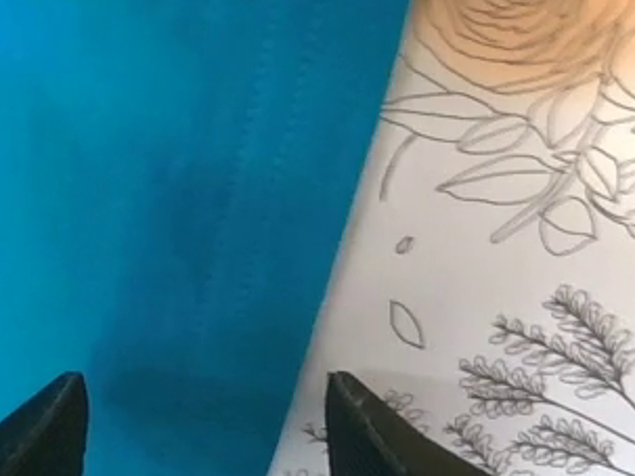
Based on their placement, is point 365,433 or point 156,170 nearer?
point 365,433

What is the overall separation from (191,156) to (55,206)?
0.03 meters

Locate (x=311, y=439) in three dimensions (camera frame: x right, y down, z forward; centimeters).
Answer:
(-0.1, 3.8, 15.6)

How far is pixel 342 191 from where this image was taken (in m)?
0.14

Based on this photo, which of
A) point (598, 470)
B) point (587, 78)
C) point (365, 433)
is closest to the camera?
point (365, 433)

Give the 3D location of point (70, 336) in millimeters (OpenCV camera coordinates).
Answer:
(-46, 18, 150)

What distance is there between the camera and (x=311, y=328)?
14.9 centimetres

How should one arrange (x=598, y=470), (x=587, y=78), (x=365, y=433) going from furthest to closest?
(x=598, y=470), (x=587, y=78), (x=365, y=433)

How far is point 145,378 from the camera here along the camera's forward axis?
0.15 metres

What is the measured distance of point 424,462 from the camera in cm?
10.1

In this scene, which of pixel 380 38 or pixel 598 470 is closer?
pixel 380 38

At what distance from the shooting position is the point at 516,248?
14.2 centimetres

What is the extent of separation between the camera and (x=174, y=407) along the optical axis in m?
0.15

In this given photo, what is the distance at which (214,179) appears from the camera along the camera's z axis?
140 millimetres

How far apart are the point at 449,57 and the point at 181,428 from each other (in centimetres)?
8.3

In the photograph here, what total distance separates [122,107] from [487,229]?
2.51 inches

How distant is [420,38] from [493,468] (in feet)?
0.26

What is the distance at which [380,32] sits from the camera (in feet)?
0.43

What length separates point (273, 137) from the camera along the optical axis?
13.7 cm

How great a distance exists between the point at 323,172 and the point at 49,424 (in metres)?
0.06

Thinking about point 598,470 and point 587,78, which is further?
point 598,470

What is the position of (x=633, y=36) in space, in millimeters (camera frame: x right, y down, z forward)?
(46, -30, 130)

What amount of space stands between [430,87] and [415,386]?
5.3 cm
